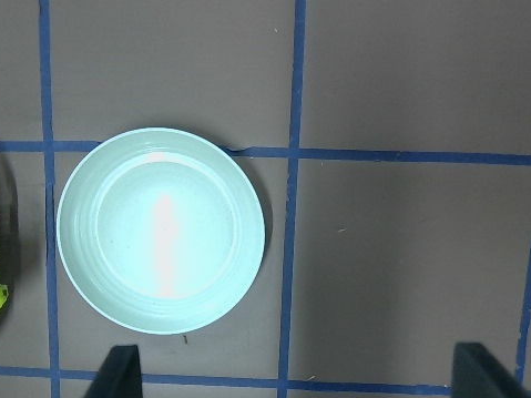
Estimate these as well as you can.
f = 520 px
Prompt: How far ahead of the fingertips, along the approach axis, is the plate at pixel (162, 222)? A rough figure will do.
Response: 35 cm

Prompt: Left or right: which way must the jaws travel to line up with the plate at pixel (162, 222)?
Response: left

